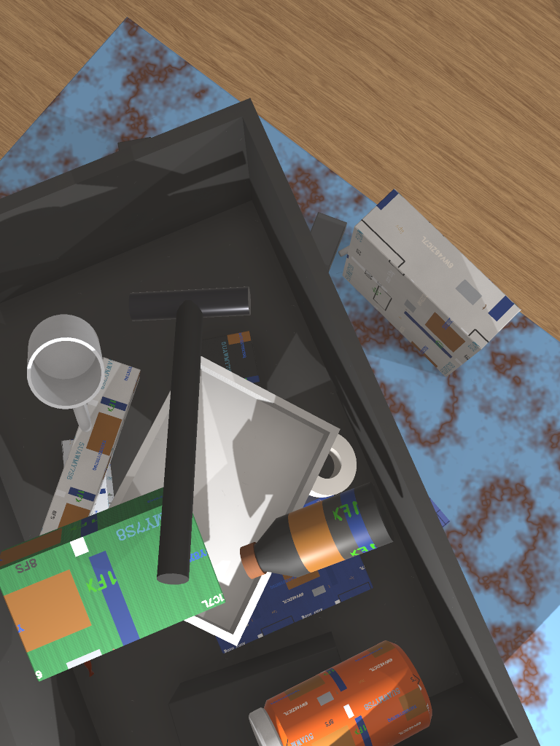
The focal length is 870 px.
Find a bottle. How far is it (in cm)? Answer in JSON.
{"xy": [320, 535], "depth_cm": 74.3}
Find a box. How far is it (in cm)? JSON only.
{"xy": [100, 586], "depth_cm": 70.3}
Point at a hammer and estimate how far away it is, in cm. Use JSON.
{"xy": [183, 409], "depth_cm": 73.1}
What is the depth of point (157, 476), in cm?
81.1
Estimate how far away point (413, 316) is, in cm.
87.8
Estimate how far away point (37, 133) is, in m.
1.007
